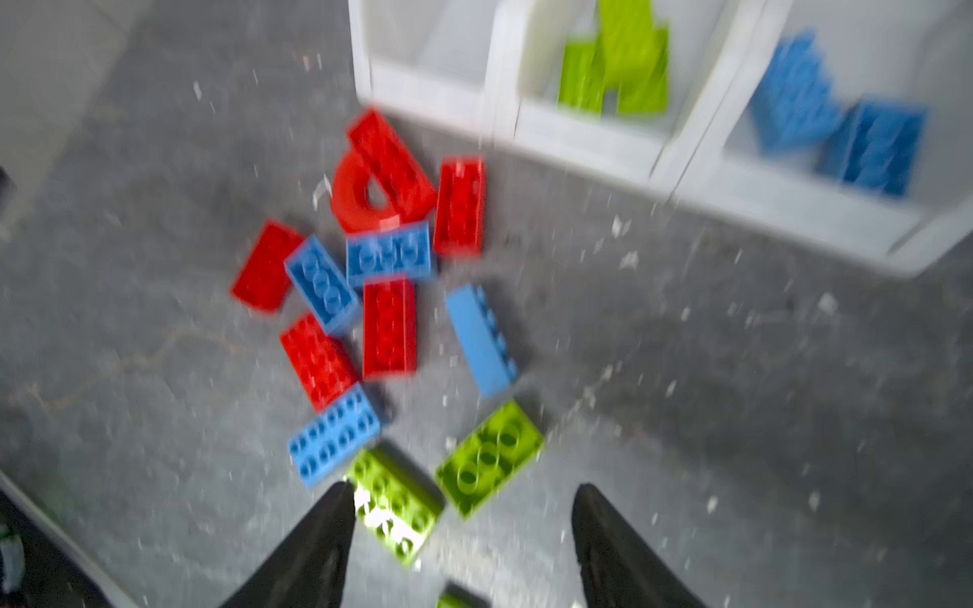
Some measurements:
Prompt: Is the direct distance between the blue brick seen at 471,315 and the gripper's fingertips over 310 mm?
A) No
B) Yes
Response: A

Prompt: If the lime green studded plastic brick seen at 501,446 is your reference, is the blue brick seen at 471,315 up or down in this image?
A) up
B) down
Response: A

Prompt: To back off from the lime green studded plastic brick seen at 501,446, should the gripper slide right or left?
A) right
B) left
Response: B

